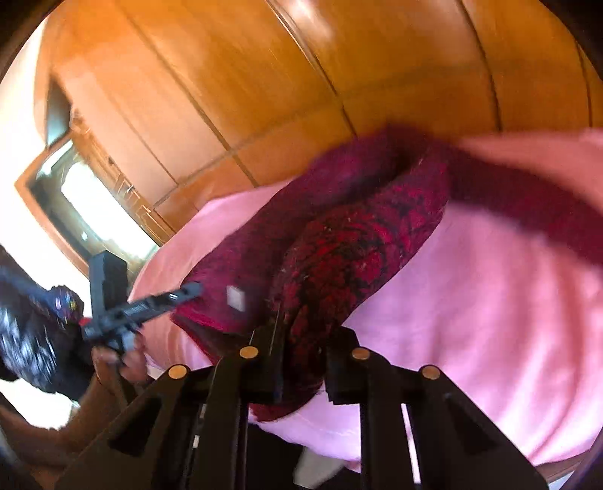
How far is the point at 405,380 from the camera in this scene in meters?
0.07

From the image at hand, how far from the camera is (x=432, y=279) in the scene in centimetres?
21.8

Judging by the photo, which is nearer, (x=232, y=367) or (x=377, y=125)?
(x=232, y=367)

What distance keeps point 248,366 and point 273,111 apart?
1.848ft

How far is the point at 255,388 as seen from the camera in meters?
0.07

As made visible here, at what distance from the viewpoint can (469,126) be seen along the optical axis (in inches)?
13.73

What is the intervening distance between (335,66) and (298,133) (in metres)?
0.20

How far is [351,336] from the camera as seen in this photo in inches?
3.60

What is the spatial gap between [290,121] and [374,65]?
0.24 metres

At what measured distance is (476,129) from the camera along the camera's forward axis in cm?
34.5

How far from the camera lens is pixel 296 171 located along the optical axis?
607 mm

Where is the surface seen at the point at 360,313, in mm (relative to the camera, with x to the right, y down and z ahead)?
(65, 67, 234)

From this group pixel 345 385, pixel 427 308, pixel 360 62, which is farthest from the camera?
pixel 360 62

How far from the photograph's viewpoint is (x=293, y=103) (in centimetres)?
46.6

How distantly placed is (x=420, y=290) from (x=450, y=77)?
0.43 m

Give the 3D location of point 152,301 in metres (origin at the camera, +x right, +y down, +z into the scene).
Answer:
(-0.154, 0.054, 0.207)

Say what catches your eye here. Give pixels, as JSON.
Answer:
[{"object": "window", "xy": [97, 211]}]
